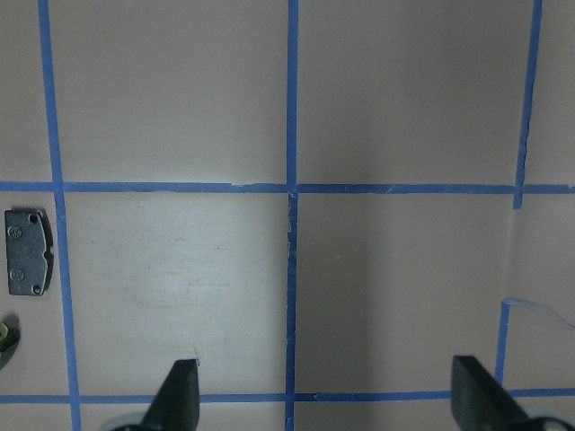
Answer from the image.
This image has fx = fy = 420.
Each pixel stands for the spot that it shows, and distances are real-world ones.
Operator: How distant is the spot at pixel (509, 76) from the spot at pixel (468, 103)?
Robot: 2.0 inches
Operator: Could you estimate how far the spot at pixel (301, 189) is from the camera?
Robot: 17.2 inches
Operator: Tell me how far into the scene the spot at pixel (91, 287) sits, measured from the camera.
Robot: 17.5 inches
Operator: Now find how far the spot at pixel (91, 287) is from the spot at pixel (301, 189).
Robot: 9.8 inches
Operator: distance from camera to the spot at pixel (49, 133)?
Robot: 16.4 inches
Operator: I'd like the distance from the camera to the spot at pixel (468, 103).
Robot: 16.9 inches
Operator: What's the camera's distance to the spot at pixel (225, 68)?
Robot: 16.3 inches
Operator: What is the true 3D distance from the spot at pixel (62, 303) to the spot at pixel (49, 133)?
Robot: 7.1 inches
